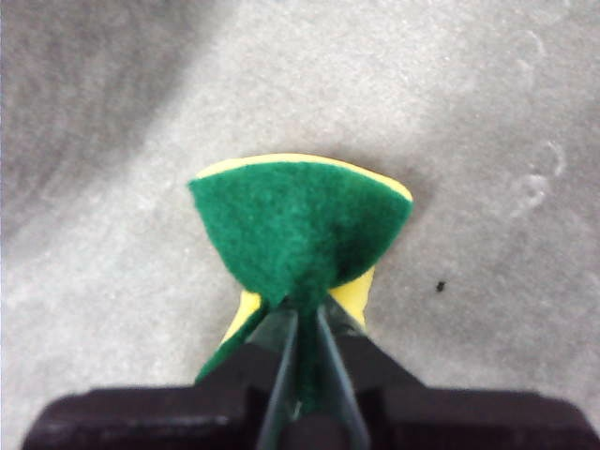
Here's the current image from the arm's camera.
- Compute the depth of the cloth @ (300, 226) in camera coordinates.
- 12.8 centimetres
- Compute the depth of pixel (364, 398) in camera coordinates.
- 7.0 centimetres
- Compute the depth of pixel (535, 91) in camera coordinates.
- 14.6 centimetres
- Compute the depth of pixel (383, 208) in camera coordinates.
- 13.9 centimetres
